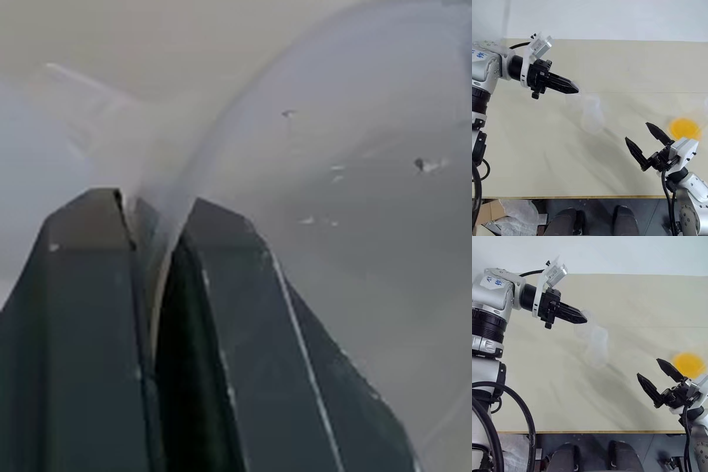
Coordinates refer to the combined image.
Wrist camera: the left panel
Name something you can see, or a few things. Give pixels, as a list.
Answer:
- clear funnel [383,170]

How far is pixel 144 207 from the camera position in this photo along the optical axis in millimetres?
87

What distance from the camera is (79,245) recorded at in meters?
0.077

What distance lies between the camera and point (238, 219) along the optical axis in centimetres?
8.5

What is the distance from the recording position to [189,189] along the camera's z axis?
0.087m

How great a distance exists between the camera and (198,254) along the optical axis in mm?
78
